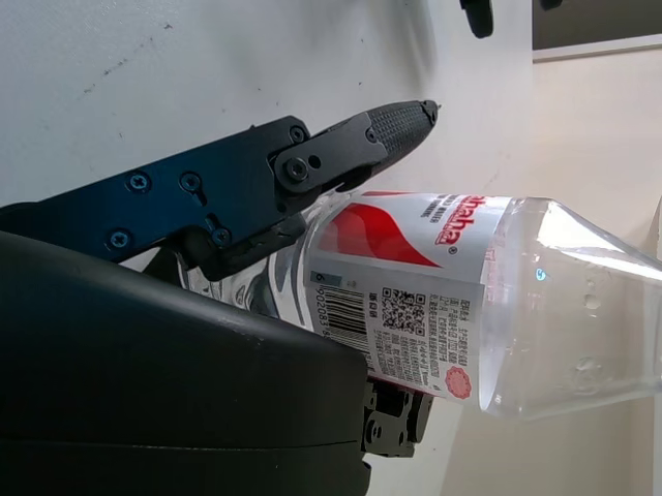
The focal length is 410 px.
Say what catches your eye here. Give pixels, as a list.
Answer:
- label (415, 288)

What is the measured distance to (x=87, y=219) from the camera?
0.068 metres

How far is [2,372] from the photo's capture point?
0.148 ft

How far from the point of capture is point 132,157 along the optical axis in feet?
0.473

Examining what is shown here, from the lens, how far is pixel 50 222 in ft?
0.213

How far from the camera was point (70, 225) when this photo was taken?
6.6 centimetres
